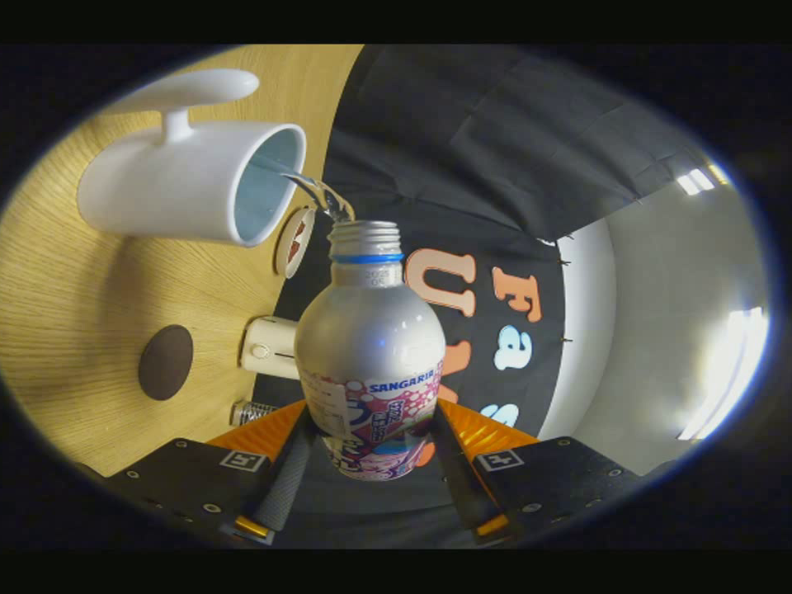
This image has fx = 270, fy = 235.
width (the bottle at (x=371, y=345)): 2.3 in
